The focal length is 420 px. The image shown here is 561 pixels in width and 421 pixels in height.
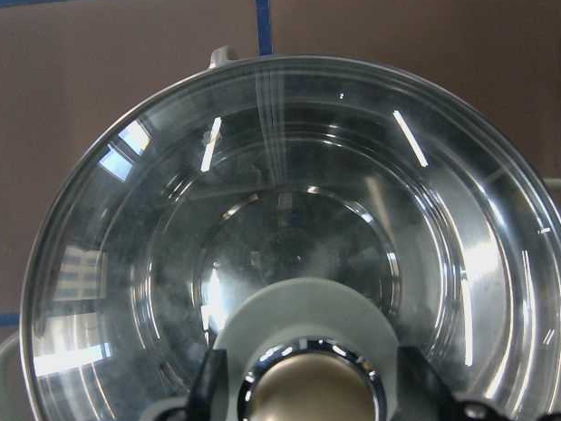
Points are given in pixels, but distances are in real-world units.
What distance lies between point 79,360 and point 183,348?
76 mm

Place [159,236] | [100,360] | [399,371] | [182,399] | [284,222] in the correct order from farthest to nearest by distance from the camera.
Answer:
1. [284,222]
2. [159,236]
3. [100,360]
4. [399,371]
5. [182,399]

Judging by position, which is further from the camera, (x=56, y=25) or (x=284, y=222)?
(x=56, y=25)

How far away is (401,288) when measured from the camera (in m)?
0.267

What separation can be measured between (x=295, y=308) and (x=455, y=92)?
235 mm

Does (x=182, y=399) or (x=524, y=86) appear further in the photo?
(x=524, y=86)

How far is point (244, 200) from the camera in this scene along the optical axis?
0.266 m

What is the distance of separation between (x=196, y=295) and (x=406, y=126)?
0.164 m

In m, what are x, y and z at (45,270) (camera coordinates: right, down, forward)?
(-0.101, 0.026, 0.180)

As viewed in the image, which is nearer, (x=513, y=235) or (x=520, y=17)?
(x=513, y=235)

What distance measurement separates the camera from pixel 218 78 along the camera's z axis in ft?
0.585

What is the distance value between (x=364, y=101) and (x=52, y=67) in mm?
247

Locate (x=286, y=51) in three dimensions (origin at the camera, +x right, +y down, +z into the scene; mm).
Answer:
(5, -116, 305)

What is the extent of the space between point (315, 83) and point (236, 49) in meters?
0.147

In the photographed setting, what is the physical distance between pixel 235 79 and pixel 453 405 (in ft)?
0.472

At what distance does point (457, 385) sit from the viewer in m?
0.218

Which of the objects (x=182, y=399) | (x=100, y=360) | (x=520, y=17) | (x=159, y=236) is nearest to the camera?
(x=182, y=399)

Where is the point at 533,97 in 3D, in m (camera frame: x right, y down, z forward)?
(0.185, -0.082, 0.303)

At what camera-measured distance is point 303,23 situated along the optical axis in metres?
0.303

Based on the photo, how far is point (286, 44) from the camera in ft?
0.999

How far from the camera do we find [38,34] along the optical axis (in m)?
0.307

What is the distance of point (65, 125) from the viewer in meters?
0.311

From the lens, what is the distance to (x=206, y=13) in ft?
0.998
